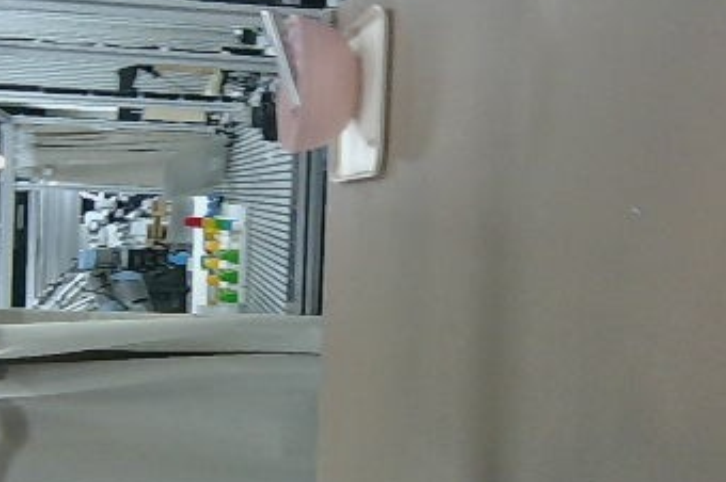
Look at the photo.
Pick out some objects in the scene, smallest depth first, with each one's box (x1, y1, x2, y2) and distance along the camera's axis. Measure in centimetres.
- pink bowl: [278, 17, 361, 151]; 133.7 cm
- white tray: [329, 4, 391, 181]; 137.6 cm

